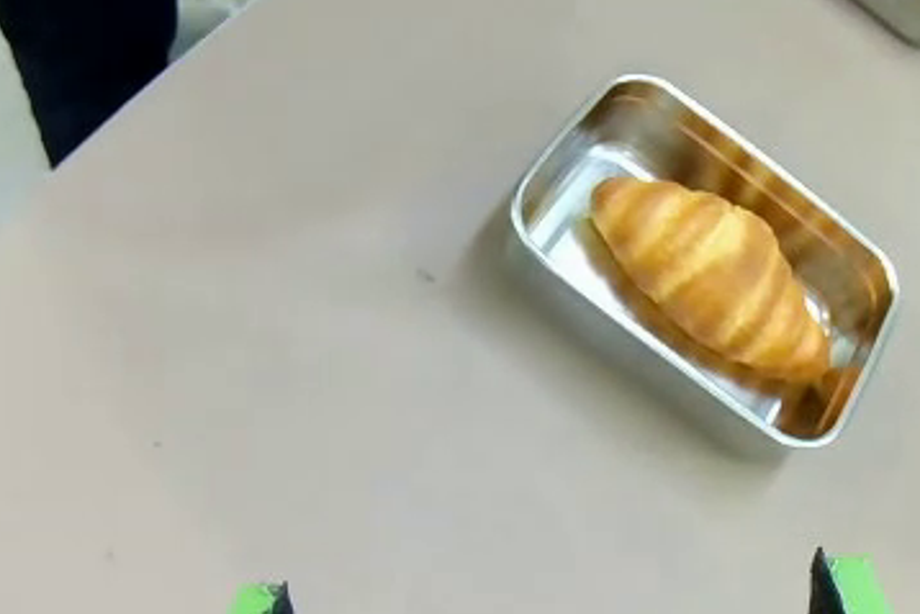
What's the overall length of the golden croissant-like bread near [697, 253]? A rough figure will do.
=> close to 14 cm
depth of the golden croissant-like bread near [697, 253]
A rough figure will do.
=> About 44 cm.
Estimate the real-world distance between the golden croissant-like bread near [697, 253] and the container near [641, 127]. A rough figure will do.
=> About 7 cm apart.
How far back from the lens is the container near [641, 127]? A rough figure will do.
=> Maybe 46 cm.
